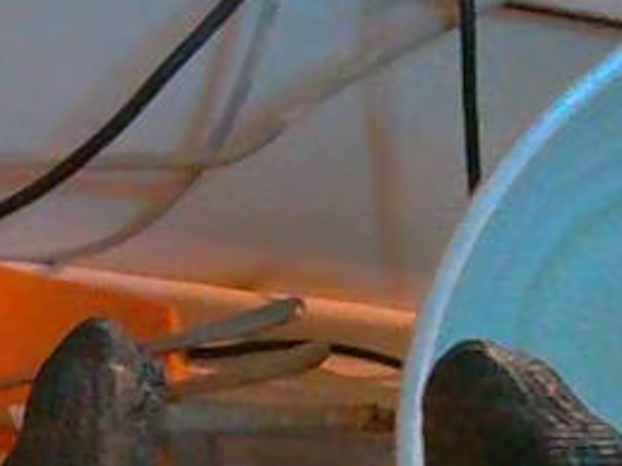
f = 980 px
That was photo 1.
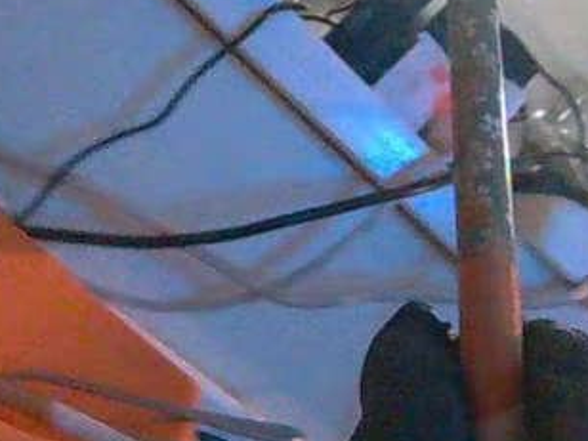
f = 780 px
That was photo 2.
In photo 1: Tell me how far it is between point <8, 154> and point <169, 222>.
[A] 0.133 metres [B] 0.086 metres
[B] 0.086 metres
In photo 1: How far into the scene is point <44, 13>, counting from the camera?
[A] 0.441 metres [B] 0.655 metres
[A] 0.441 metres
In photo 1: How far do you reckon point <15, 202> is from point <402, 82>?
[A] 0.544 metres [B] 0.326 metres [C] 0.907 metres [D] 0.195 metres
[D] 0.195 metres
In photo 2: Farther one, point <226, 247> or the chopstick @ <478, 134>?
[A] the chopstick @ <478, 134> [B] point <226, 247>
[B] point <226, 247>
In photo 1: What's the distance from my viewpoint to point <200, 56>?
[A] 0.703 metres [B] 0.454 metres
[B] 0.454 metres
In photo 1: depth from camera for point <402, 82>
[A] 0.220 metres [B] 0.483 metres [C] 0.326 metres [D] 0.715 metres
[B] 0.483 metres
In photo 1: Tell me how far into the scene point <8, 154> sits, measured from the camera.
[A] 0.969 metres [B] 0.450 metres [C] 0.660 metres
[B] 0.450 metres
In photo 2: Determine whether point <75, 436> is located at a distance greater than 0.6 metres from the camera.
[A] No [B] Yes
[A] No
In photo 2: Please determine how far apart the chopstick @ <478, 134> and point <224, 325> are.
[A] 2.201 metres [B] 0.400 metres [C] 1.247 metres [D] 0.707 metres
[B] 0.400 metres
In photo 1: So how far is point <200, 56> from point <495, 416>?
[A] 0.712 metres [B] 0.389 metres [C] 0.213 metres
[B] 0.389 metres
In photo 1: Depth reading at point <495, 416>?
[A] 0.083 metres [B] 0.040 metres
[A] 0.083 metres
